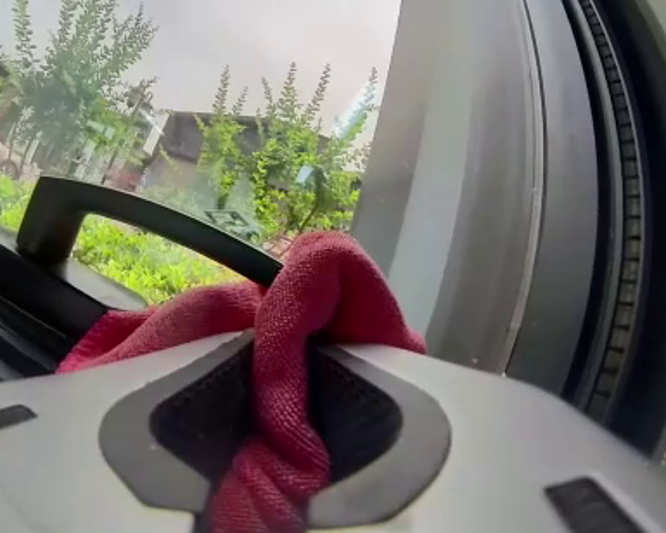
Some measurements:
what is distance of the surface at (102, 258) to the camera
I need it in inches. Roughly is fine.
19 inches

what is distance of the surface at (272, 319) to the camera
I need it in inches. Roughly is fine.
4 inches

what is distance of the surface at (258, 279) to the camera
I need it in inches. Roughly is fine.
4 inches

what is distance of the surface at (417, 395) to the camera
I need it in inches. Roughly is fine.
3 inches

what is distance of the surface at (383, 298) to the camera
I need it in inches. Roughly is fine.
4 inches

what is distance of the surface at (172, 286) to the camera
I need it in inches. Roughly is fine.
20 inches

